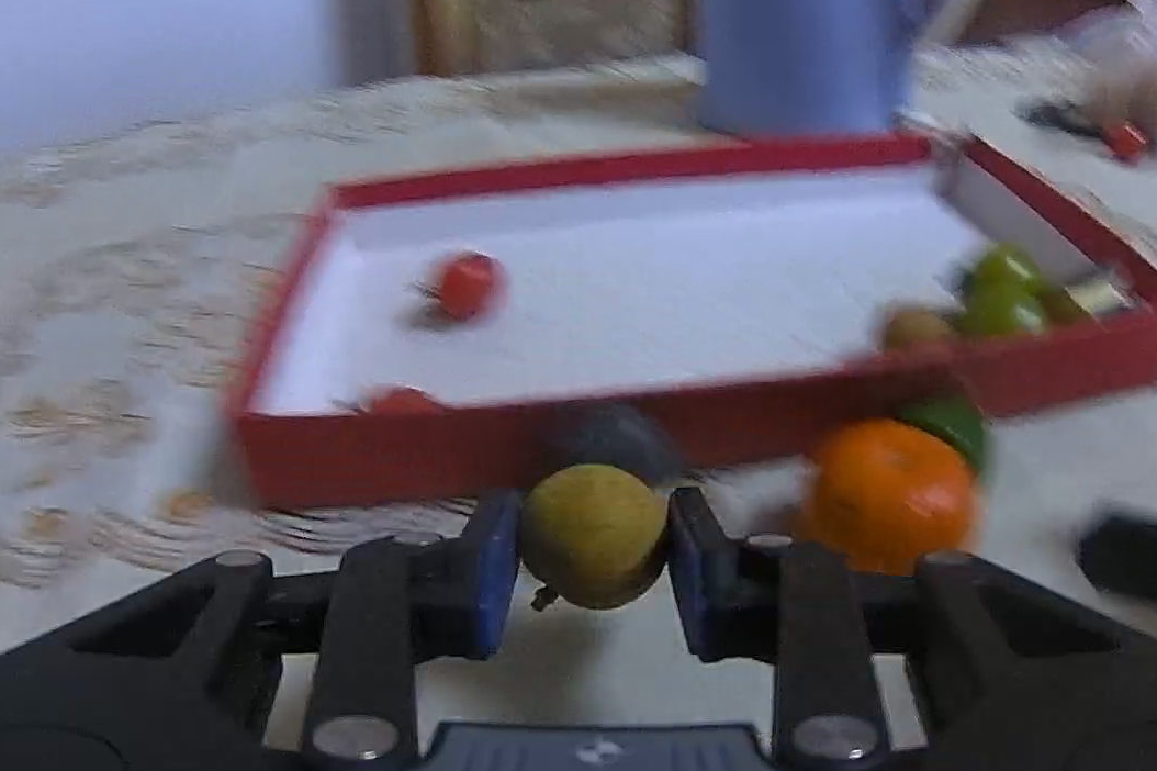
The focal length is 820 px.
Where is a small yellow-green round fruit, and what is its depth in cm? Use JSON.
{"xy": [595, 535], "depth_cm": 13.1}
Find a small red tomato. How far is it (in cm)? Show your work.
Location: (467, 282)
Opposite edges: (448, 319), (481, 254)
Span in the image = √((481 - 448)² + (319 - 254)²) = 73 px
Physical span ≈ 2.7 cm
Depth = focal length × physical span / span in the image = 820 × 2.7 / 73 = 30.3 cm
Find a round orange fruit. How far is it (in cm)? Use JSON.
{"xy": [891, 494], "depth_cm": 16.5}
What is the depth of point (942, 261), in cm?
33.3
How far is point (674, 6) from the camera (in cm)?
101.3
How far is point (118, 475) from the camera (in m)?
0.229
